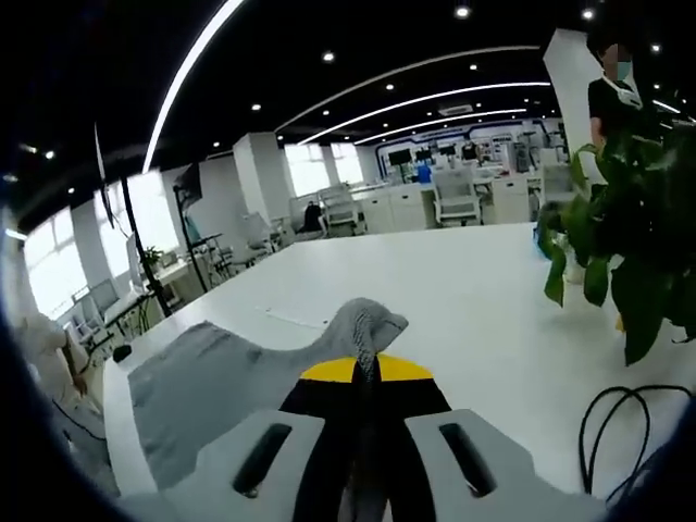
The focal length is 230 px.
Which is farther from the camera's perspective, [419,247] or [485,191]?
[485,191]

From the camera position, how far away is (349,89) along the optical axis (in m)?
3.375

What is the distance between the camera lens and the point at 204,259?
2.070 m

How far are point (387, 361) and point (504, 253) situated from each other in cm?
55.7

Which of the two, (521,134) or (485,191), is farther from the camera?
(521,134)

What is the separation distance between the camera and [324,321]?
45.4 cm

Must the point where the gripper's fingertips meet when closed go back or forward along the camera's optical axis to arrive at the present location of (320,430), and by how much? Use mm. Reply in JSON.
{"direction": "back", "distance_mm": 75}

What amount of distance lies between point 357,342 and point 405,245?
687 mm

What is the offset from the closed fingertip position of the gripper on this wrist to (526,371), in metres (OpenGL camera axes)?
(0.200, -0.093, -0.078)

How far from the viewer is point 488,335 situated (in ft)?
0.962

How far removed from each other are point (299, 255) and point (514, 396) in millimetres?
940

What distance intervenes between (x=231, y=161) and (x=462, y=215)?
5125 mm

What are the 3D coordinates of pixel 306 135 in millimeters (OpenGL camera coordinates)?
(-1388, 3097, -5349)

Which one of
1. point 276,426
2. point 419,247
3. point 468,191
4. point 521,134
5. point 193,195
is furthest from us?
point 521,134

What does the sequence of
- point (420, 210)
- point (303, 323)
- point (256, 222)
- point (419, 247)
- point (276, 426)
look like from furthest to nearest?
point (256, 222), point (420, 210), point (419, 247), point (303, 323), point (276, 426)

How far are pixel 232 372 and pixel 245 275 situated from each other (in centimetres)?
64.0

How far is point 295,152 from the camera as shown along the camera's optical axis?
5493 millimetres

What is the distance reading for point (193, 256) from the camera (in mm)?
1725

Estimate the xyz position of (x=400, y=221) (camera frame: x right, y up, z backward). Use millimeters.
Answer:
(494, 391, -2713)

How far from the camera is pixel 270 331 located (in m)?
0.457

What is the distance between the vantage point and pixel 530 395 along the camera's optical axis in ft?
0.566

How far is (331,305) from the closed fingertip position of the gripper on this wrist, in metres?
0.396

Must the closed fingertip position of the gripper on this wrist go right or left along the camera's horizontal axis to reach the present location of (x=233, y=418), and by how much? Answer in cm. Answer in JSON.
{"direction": "left", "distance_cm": 19.6}

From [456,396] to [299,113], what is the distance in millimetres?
5024

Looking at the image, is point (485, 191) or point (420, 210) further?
point (420, 210)

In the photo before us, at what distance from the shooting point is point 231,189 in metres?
4.613

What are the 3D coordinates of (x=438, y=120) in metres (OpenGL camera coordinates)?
(2.216, 3.738, -5.391)
